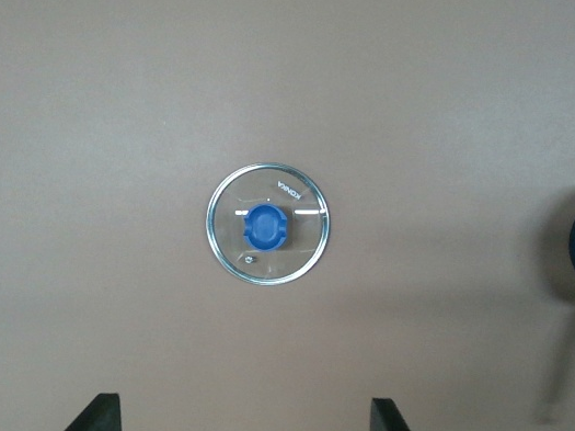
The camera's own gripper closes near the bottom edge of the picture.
alignment offset from the tool axis to the blue knob at pixel (265, 220) - 0.0 centimetres right and 8.0 centimetres up
approach-axis distance from the gripper tips to the blue knob at pixel (265, 220) - 39.1 centimetres
